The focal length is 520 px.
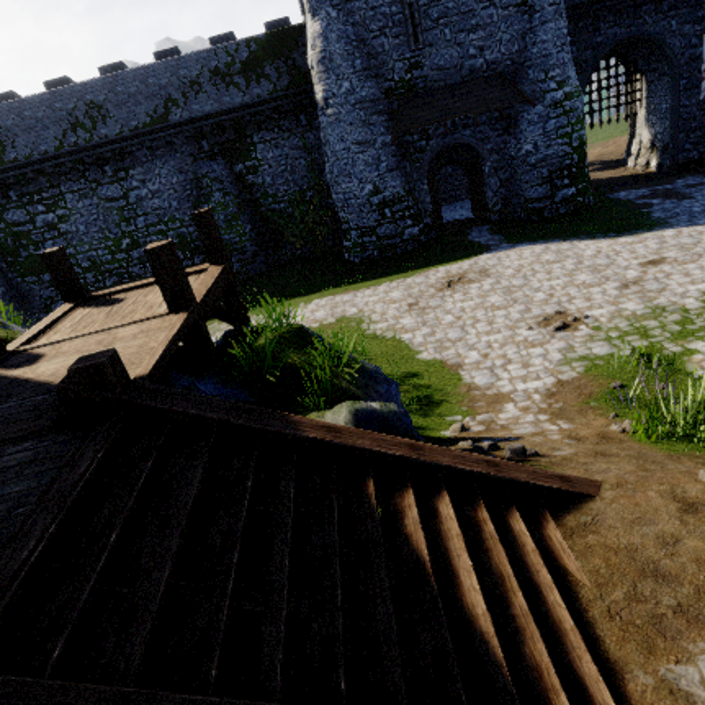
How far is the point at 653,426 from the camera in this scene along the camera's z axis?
8.59m

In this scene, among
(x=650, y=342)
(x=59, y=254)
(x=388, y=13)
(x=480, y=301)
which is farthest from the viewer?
(x=388, y=13)

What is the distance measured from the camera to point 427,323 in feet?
51.3

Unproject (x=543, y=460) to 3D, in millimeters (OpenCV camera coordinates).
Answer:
(2616, 1479, 6981)

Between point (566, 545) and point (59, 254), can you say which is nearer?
point (566, 545)

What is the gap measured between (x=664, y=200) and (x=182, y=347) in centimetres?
2271

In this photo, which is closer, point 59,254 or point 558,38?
point 59,254

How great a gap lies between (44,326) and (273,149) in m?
20.1

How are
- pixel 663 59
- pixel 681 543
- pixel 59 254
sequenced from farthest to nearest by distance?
pixel 663 59 > pixel 59 254 > pixel 681 543

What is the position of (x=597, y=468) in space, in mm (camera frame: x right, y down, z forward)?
(3106, 1474, 6451)

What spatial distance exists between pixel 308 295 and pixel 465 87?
11439 mm

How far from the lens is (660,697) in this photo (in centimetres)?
351

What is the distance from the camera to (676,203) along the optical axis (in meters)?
21.7

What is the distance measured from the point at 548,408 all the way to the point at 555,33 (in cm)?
1971

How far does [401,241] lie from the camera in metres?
24.7

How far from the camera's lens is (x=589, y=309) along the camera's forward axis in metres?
13.8

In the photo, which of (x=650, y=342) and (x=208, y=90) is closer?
(x=650, y=342)

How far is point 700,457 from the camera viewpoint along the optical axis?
686 cm

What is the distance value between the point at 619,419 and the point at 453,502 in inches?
209

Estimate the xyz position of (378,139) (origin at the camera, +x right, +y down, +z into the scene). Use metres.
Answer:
(1.22, -9.29, 23.38)

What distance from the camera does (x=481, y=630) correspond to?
3727 millimetres

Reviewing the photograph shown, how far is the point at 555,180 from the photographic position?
79.9ft

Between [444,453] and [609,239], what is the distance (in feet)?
54.7
